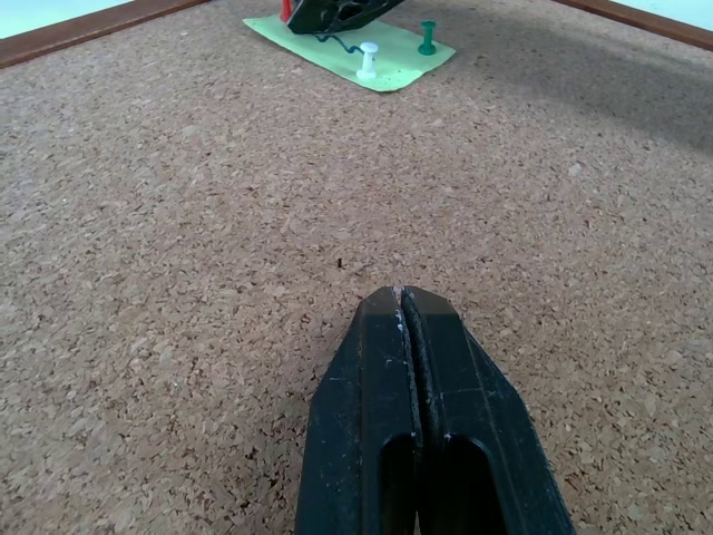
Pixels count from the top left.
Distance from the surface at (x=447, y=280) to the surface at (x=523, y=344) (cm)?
2.5 cm
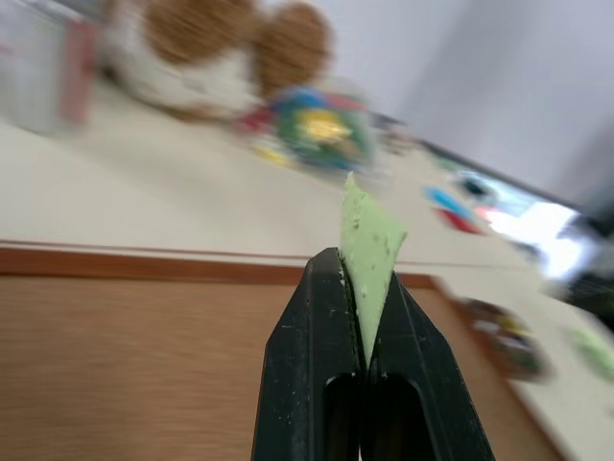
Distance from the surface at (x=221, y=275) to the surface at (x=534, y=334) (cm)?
37.8 cm
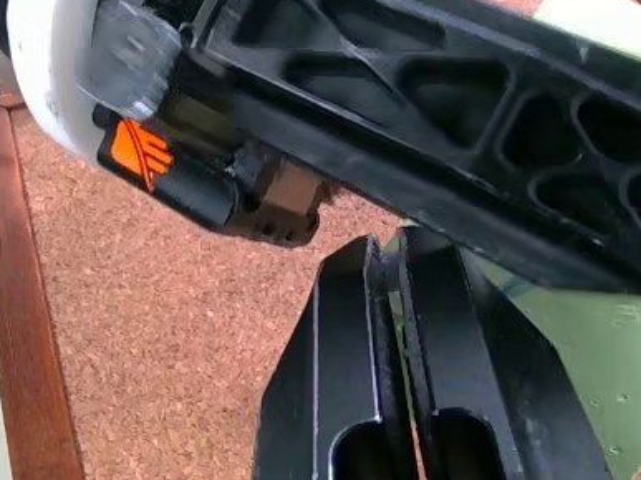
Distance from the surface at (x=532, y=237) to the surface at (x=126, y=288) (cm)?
16.5 cm
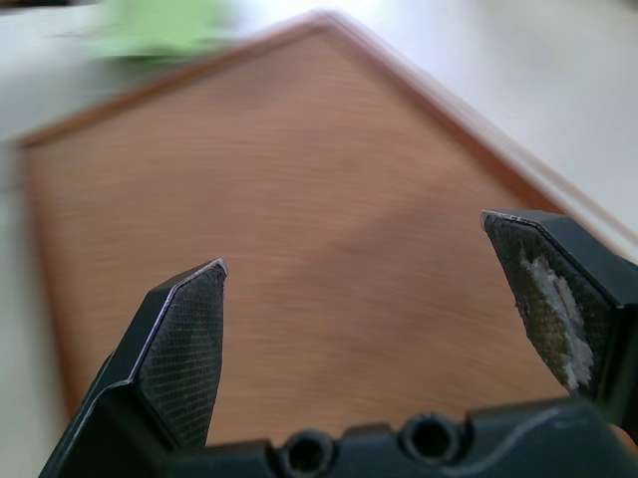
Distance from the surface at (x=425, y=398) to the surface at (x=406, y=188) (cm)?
12.9 cm
